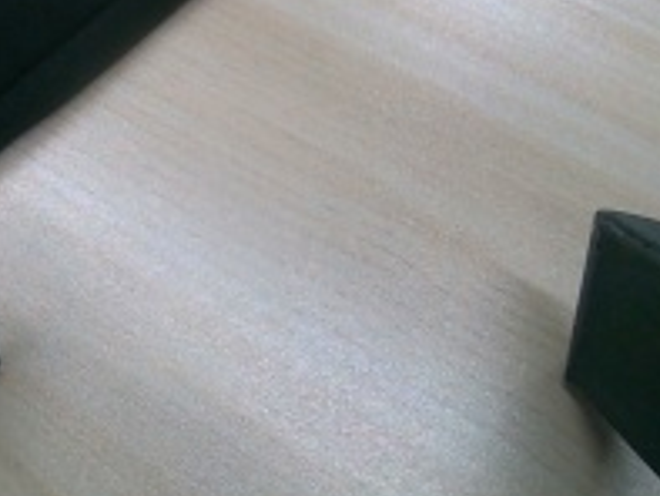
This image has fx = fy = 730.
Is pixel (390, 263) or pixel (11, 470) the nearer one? Pixel (11, 470)
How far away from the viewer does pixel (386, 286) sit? 11.6 cm
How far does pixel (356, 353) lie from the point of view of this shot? 11.1 cm
